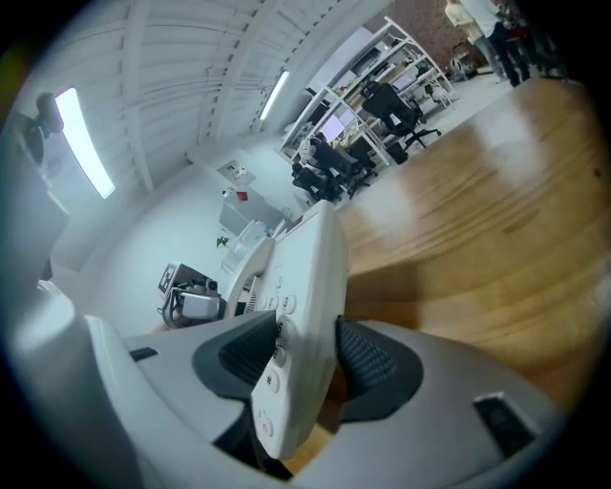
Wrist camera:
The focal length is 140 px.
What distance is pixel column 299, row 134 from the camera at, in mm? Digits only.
3352
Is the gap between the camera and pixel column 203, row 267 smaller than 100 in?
yes
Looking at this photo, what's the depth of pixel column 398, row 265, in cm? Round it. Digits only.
17
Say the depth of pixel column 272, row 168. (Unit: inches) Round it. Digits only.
119
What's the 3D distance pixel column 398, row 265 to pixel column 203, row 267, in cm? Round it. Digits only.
225
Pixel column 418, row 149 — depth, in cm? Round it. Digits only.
151
